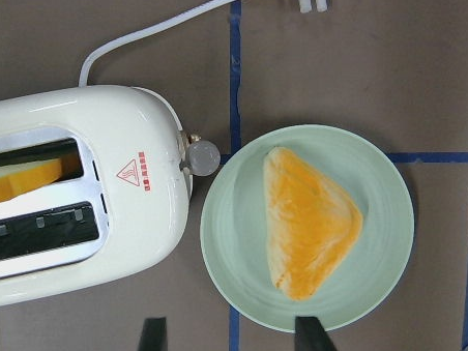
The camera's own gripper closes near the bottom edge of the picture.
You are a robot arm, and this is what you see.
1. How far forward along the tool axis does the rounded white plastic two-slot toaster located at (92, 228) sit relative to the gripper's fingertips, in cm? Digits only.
17.8
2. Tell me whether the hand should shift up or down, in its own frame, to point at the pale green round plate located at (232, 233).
down
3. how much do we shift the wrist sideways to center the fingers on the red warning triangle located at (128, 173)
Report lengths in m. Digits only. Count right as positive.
-0.054
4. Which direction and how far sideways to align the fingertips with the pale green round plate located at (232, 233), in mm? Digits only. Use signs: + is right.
+23
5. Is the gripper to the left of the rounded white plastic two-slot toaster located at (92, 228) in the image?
No.
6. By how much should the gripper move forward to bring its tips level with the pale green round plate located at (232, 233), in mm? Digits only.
301
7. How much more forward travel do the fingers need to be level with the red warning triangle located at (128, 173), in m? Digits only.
0.144
